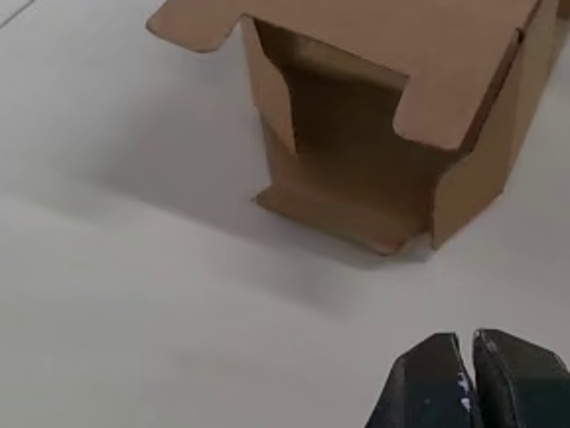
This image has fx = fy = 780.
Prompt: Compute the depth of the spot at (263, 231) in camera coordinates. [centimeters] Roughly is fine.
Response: 26 centimeters

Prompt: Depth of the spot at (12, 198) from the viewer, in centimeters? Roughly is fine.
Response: 27 centimeters

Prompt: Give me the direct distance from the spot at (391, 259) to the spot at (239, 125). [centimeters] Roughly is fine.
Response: 8 centimeters

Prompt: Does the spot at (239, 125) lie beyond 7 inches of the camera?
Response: yes

